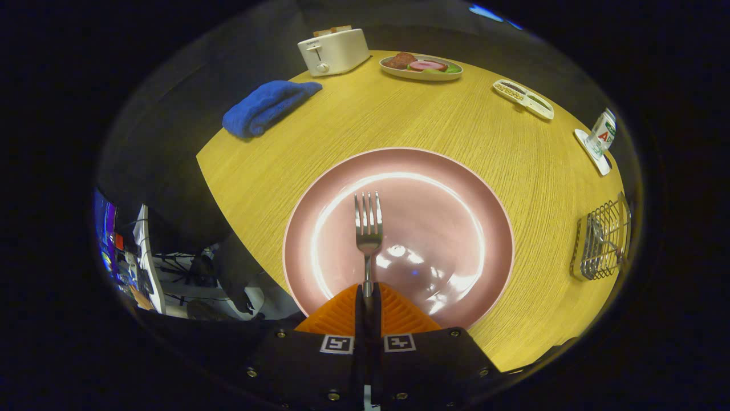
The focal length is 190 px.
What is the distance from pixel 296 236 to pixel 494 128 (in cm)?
29.8

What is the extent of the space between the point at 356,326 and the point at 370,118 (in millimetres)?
271

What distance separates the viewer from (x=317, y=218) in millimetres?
166

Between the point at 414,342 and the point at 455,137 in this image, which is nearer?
the point at 414,342

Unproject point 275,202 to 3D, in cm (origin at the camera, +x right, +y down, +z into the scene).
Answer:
(-10.7, -1.3, 19.3)

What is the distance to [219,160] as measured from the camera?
266 millimetres

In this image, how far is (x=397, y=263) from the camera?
0.145 m

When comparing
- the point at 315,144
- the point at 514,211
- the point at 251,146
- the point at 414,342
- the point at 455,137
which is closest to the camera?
the point at 414,342

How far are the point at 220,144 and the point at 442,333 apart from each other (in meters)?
0.498

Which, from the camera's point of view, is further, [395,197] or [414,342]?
[395,197]

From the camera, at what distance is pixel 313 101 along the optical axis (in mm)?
284

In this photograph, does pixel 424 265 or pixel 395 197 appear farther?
pixel 395 197

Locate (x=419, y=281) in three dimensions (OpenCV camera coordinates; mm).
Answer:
(40, 62, 137)

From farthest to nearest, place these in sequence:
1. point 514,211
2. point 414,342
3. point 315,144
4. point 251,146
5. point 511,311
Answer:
point 251,146
point 315,144
point 514,211
point 511,311
point 414,342

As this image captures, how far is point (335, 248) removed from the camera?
157 mm

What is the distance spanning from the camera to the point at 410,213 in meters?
0.158

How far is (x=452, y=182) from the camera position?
6.16 inches

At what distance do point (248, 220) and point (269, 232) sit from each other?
4.2 cm

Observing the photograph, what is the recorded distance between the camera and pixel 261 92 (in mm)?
240

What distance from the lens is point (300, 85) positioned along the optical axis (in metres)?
0.249

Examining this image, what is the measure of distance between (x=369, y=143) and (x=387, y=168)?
6.2 centimetres

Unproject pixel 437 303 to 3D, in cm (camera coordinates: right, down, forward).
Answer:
(5.4, 8.2, 12.5)

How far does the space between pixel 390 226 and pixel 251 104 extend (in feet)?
1.120
